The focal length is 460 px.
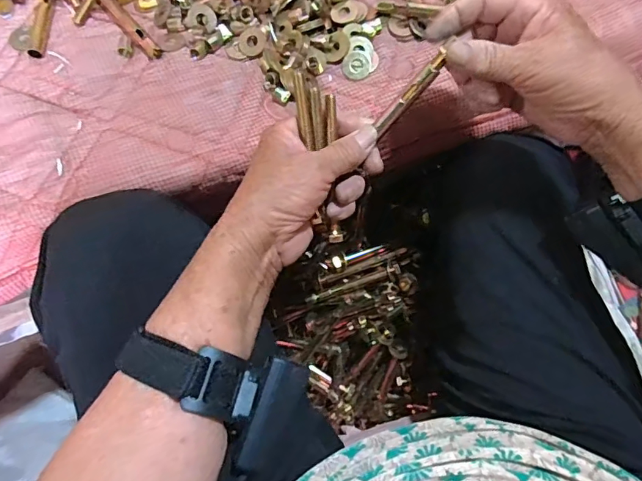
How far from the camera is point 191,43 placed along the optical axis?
407 millimetres

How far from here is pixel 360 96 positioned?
392 millimetres

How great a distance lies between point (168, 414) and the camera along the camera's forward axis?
9.90 inches

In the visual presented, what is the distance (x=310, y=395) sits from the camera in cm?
59.8

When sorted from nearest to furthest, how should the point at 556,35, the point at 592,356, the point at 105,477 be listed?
the point at 105,477 → the point at 556,35 → the point at 592,356

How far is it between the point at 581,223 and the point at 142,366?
31.2cm

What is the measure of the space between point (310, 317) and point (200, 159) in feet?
0.831

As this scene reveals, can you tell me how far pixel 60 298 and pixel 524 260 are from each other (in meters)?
0.343

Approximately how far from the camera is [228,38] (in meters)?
0.408

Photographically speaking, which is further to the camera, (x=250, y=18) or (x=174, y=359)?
(x=250, y=18)

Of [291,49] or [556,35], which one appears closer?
[556,35]

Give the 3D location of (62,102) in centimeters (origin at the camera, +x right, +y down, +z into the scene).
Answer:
(-21.6, -11.5, 38.9)

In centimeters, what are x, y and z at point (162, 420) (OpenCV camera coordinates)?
(-8.4, 9.6, 24.9)

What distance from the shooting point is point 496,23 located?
0.304 meters

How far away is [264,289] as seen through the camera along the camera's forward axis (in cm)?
30.6

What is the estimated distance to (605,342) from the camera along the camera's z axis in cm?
36.4

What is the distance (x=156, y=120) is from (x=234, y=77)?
2.96 inches

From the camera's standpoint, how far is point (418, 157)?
17.01 inches

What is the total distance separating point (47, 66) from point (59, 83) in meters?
0.020

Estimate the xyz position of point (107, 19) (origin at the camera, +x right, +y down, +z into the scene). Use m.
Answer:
(-0.193, -0.201, 0.420)

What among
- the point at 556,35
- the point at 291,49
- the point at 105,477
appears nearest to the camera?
the point at 105,477

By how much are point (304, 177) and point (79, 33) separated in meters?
0.276

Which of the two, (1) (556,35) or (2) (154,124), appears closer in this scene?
(1) (556,35)
